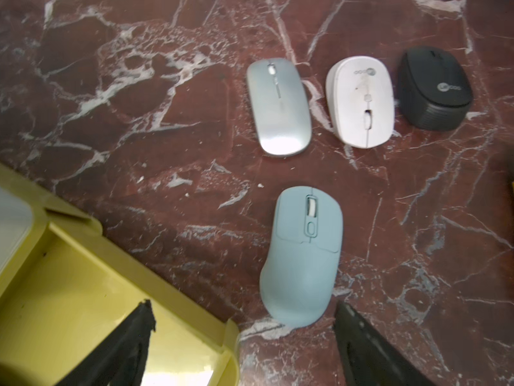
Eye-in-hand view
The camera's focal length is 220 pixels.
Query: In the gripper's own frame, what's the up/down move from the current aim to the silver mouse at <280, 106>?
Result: 6.1 centimetres up.
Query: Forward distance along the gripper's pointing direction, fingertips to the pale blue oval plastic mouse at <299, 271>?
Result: ~6.0 centimetres.
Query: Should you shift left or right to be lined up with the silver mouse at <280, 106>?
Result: Right.
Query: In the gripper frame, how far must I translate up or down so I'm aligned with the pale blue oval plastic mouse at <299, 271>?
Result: 3.8 centimetres down.
